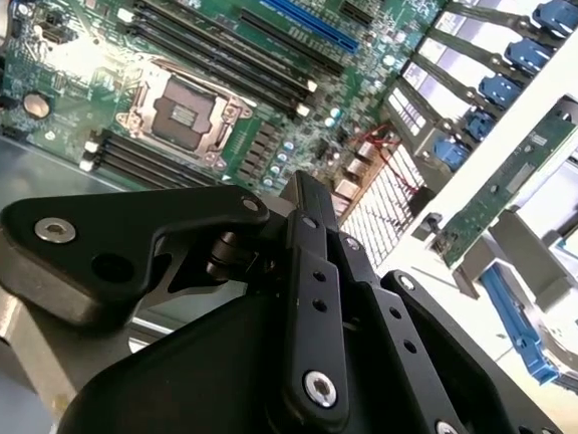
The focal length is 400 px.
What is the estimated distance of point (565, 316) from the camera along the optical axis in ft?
0.964

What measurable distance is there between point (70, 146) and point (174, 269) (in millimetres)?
318

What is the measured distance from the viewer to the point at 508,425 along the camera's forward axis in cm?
7.6

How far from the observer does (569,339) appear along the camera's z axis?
35.8 cm

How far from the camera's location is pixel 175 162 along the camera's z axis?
1.181 ft

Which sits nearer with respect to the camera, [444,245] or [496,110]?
[496,110]

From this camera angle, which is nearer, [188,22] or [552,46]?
[552,46]

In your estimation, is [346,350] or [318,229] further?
[318,229]

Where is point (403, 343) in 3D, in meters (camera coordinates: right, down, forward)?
(0.024, 0.026, 0.082)

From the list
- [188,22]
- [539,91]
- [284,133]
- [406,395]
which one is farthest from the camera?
[284,133]

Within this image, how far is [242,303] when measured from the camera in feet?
0.274

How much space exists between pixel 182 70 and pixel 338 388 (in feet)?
1.004

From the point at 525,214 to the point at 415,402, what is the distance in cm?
41.0

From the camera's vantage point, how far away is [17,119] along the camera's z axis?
34.2cm

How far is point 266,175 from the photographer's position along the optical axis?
1.204 ft

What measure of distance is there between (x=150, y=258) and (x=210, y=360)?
22 mm

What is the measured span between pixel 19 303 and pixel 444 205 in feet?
0.640

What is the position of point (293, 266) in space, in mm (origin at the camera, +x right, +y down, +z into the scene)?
(1, 11, 90)

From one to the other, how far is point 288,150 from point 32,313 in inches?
11.82

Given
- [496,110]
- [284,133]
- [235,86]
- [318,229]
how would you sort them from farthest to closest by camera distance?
[284,133], [235,86], [496,110], [318,229]

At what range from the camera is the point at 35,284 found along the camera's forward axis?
64 millimetres

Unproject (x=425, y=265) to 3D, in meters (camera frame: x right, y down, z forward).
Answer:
(0.157, 0.056, 0.455)

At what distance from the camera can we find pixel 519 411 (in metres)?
0.081
